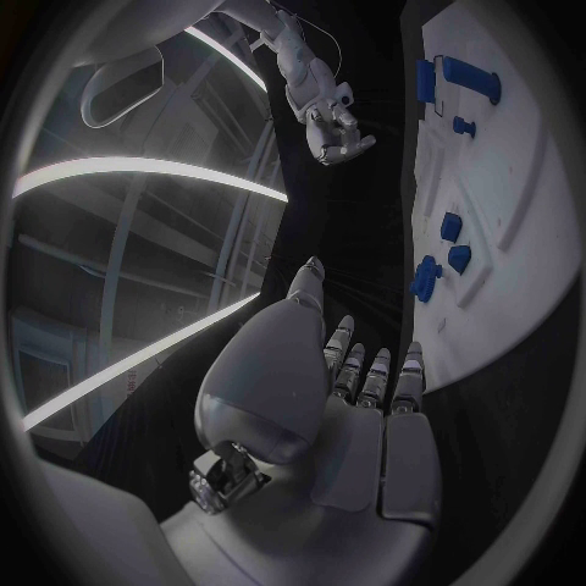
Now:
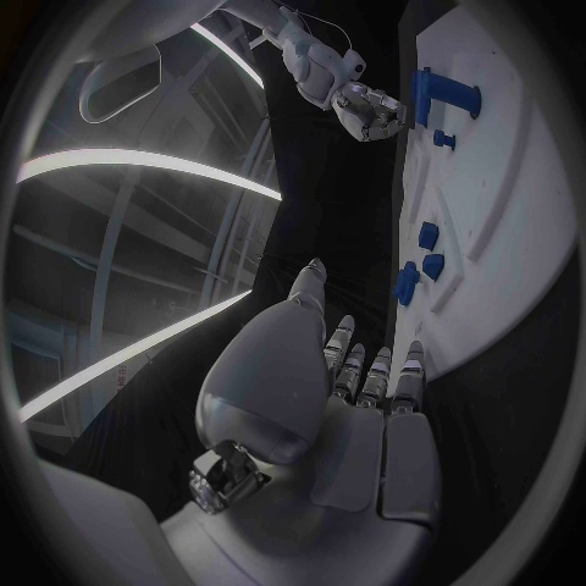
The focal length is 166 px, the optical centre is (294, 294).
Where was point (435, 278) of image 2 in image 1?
[461, 271]
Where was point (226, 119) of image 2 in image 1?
[229, 123]
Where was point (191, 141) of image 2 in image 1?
[195, 146]
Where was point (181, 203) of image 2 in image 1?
[187, 208]
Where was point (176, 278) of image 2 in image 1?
[184, 283]
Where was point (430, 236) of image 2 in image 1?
[453, 227]
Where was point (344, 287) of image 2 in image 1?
[354, 286]
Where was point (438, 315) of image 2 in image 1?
[466, 310]
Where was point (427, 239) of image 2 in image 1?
[451, 231]
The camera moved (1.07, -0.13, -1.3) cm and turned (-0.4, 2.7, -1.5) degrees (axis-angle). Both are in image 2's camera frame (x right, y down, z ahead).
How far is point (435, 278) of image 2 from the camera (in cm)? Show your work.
Match in image 1: (461, 271)
Lens distortion: too large to triangulate
Depth ≈ 11.8 cm
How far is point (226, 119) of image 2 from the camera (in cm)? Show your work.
Match in image 1: (229, 123)
Lens distortion: too large to triangulate
Depth ≈ 201.0 cm
